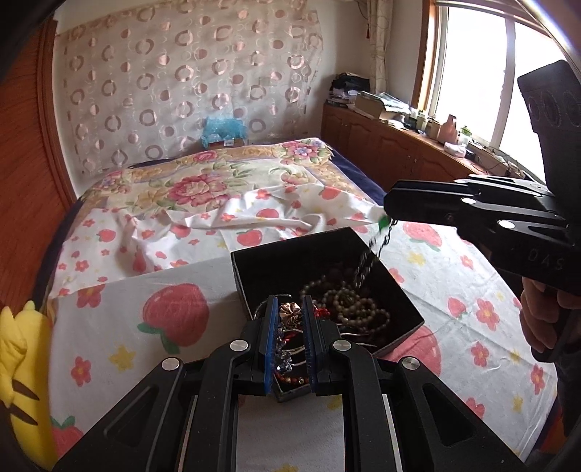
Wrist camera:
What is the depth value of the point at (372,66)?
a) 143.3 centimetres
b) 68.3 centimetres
a
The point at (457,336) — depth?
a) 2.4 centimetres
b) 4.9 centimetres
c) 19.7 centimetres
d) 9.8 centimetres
c
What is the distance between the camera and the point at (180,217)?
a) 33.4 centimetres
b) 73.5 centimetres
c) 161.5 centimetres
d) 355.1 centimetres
b
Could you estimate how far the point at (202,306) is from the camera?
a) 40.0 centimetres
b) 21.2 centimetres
b
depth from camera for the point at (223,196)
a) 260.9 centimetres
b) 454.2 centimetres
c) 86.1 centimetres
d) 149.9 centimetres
c
